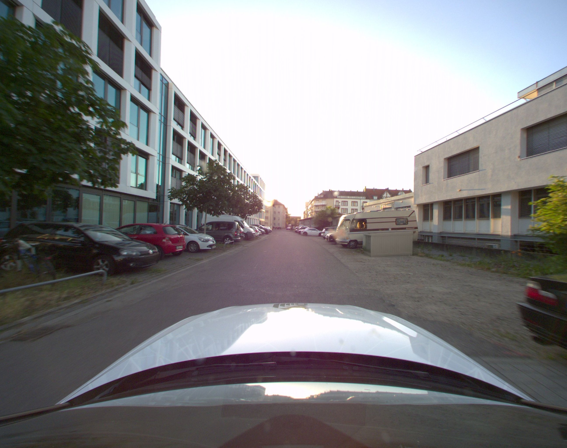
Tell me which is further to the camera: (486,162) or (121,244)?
(486,162)

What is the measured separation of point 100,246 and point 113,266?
689 millimetres

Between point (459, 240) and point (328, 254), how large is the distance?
14939 mm

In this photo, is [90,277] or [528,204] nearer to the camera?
[90,277]

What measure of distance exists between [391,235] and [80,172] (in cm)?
1558

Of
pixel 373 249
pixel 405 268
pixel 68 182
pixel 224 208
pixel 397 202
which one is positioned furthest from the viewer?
pixel 397 202

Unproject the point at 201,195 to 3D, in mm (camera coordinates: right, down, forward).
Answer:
(-5920, -1847, 14616)

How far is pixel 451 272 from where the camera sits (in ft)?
24.1

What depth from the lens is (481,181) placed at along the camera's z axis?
1437 centimetres

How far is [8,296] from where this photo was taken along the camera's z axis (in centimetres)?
352

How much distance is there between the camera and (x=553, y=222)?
6361 mm

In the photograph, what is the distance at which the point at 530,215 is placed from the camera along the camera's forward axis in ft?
22.1

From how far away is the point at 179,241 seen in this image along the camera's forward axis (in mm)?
9537

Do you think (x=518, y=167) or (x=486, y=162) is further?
(x=486, y=162)

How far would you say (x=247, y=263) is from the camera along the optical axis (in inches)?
346

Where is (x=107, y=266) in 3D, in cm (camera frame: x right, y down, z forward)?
(-514, 125, 605)

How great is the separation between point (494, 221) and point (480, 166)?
149 inches

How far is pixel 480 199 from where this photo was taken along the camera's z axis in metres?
15.3

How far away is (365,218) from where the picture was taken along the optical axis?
48.5 ft

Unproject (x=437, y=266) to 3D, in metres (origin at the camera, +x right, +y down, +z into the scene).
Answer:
(5.84, 1.70, 8.28)

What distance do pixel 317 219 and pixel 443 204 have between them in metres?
22.7

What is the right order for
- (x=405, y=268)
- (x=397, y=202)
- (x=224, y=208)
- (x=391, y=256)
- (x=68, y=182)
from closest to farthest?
(x=68, y=182)
(x=405, y=268)
(x=391, y=256)
(x=224, y=208)
(x=397, y=202)

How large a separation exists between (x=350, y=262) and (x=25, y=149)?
9.63m
